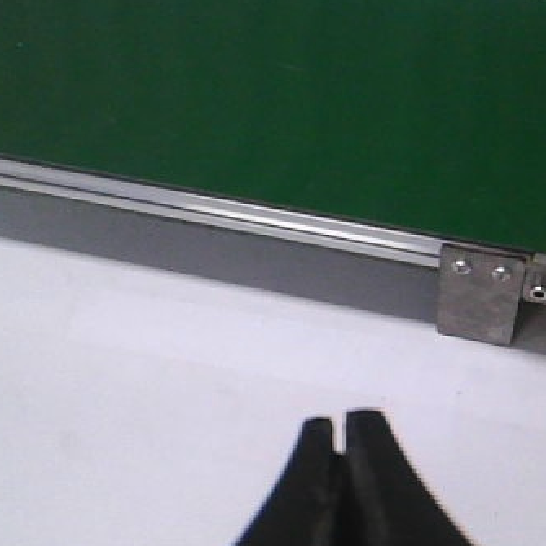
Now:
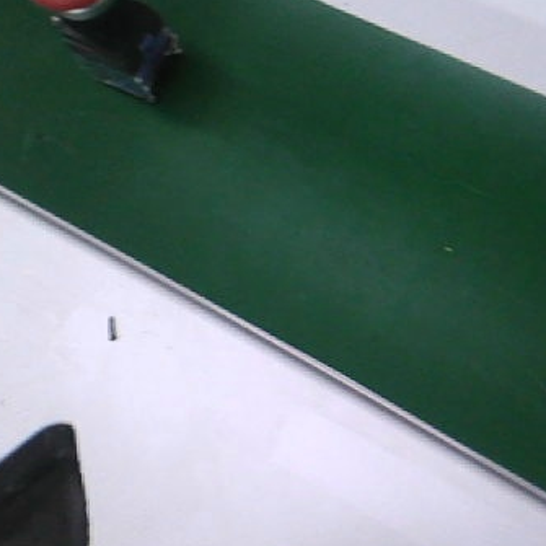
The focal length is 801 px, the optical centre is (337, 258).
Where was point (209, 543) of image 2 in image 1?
[7, 428]
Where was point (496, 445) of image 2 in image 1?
[254, 192]
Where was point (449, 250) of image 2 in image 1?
[191, 69]
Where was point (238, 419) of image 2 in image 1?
[29, 314]
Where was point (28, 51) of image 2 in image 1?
out of view
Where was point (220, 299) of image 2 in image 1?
out of view
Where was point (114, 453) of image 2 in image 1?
out of view
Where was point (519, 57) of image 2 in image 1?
out of view
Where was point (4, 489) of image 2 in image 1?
on the gripper
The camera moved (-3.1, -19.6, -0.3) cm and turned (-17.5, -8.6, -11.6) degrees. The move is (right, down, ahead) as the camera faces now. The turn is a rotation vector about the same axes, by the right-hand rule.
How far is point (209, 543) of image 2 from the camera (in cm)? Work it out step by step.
Match in image 1: (7, 428)
Lens distortion: small
With the camera's turn undone = (7, 428) rotated by (17.5, 8.6, 11.6) degrees = (140, 125)
Shift in y = 125 - 543 = -418 px
Pixels from centre = 125 - 258 = -133 px
Depth = (focal length · move down - pixels from centre · move ahead) / shift = (801 · (-19.6) - (-133) · (-0.3)) / (-418) = (-15699.6 - 39.9) / (-418) = -15739.5 / (-418) = 37.7 cm
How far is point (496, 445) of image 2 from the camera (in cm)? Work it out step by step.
Match in image 1: (254, 192)
Lens distortion: small
With the camera's turn undone = (254, 192) rotated by (17.5, 8.6, 11.6) degrees = (415, -72)
Shift in y = -72 - 445 = -517 px
Pixels from centre = -72 - 258 = -330 px
Depth = (focal length · move down - pixels from centre · move ahead) / shift = (801 · (-19.6) - (-330) · (-0.3)) / (-517) = (-15699.6 - 99) / (-517) = -15798.6 / (-517) = 30.6 cm
